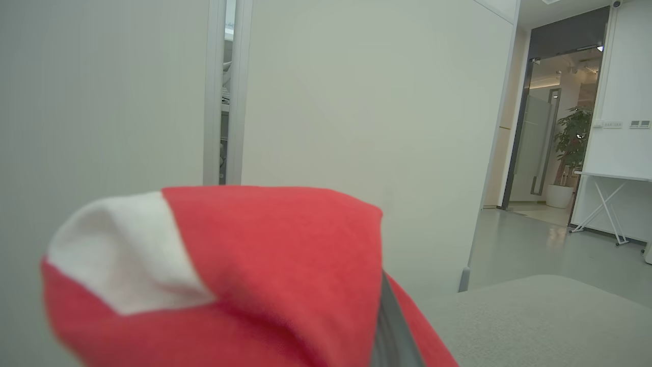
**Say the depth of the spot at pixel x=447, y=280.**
1.013 m

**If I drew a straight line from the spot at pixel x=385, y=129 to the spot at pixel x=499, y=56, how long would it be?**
0.571 m

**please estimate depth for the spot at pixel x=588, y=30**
2.748 m

